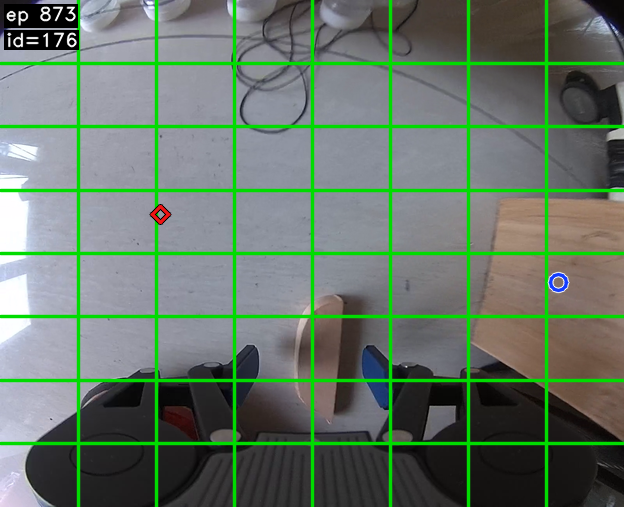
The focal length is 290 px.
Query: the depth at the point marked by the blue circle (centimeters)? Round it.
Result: About 13 cm
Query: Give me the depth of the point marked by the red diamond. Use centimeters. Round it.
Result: About 15 cm
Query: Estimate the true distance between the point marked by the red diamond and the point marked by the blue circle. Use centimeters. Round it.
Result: About 24 cm
